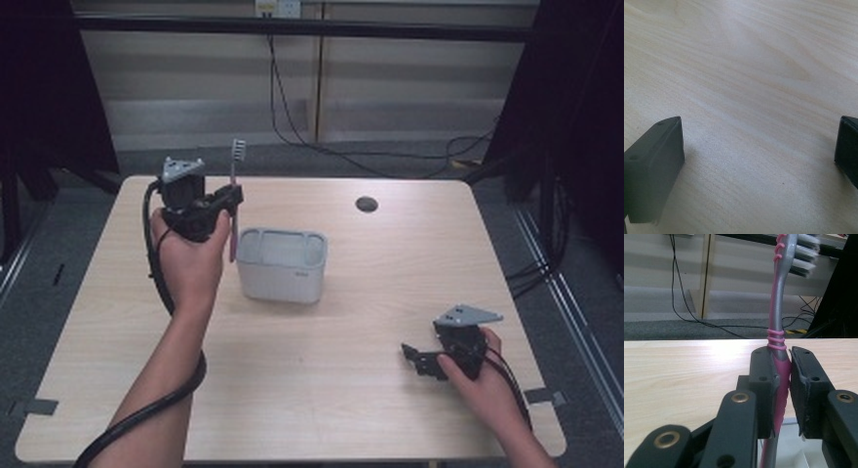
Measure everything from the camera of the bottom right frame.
Q: Roughly how far is the spot at pixel 655,400 from the toothbrush at 778,332 in the actual scene? A rough figure will do.
A: 29 centimeters.
Q: Looking at this photo, what's the depth of the toothbrush at 778,332? A rough figure will do.
A: 10 centimeters.
Q: The spot at pixel 639,347 to the spot at pixel 658,337, how far? A rough figure will do.
A: 112 centimeters.
Q: What's the distance to the spot at pixel 640,364 from the camera position? A rough figure will do.
A: 38 centimeters.
Q: I need to know which is nearer the camera, the spot at pixel 658,337 or the spot at pixel 834,417.
A: The spot at pixel 834,417.
Q: What distance separates the spot at pixel 639,347 from the camera? A rough figure will do.
A: 41 centimeters.
Q: How much further from the camera does the spot at pixel 674,290 appear to be than the spot at pixel 655,400? A rough figure will do.
A: 121 centimeters.
